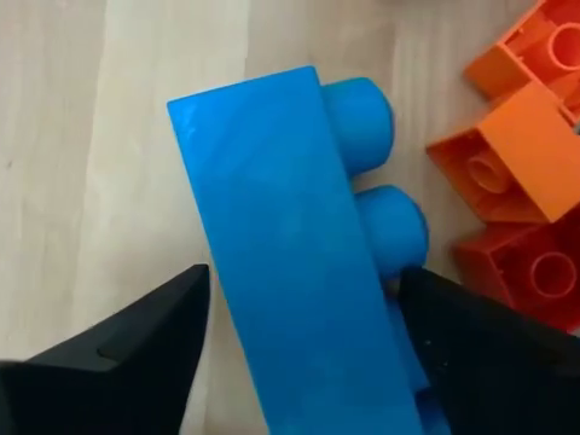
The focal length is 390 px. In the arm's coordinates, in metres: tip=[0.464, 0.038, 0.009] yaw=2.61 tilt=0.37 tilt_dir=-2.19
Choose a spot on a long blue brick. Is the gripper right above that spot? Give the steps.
Long blue brick: pixel (279, 242)
Spot straight below the gripper: (306, 289)
Offset right in the image ~ -0.009 m
Offset up in the image ~ 0.015 m
Image right, in the arm's axes = (cos(yaw), sin(yaw)) = (cos(2.61), sin(2.61)) = (-0.862, 0.507)
Image up, in the arm's axes = (-sin(yaw), cos(yaw)) = (-0.507, -0.862)
Move = offset right * image right + offset up * image up = -0.009 * (-0.862, 0.507) + 0.015 * (-0.507, -0.862) = (0.000, -0.017) m
Goal = tip + move = (0.464, 0.038) + (0.000, -0.017) = (0.464, 0.021) m
Distance to move = sqrt(0.000**2 + (-0.017)**2) = 0.017 m
Lined up (within 0.02 m)? 0.017 < 0.02, so yes
